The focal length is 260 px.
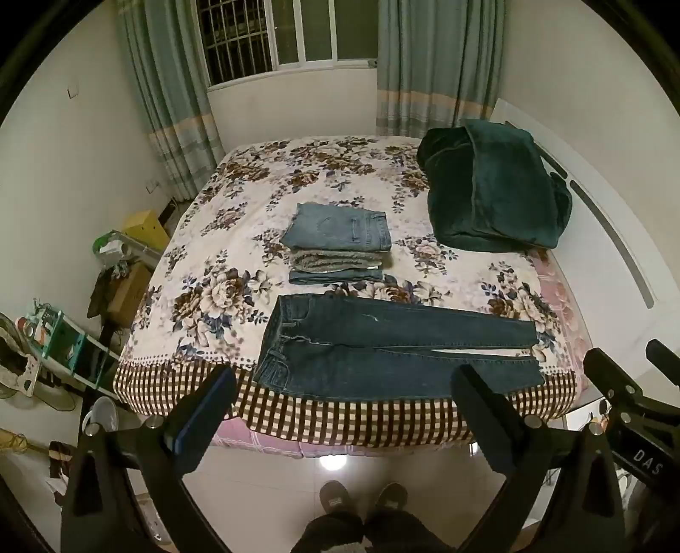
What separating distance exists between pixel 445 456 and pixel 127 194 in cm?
266.7

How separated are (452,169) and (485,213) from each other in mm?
261

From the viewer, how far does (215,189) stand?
4.231ft

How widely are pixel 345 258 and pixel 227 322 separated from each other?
1.432 ft

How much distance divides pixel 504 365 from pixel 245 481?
3.685 feet

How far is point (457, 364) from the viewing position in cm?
68.0

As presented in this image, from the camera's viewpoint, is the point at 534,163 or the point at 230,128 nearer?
the point at 534,163

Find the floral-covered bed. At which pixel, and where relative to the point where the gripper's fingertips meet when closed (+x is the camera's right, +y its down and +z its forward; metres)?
(238, 238), offset (-0.434, -0.241, 0.883)

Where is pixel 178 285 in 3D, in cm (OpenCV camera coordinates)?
(-65.3, -0.9, 88.9)

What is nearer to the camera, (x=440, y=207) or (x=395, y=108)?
(x=440, y=207)

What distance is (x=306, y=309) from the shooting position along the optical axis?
79.8 cm

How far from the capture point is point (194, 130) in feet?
4.941

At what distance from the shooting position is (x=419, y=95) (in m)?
1.390

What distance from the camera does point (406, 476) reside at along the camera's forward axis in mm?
850

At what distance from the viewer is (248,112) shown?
1.576m

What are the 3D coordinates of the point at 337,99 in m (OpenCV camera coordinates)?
(-0.038, -1.359, 1.522)

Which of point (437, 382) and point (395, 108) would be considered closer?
point (437, 382)

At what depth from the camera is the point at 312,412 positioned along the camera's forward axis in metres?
0.626
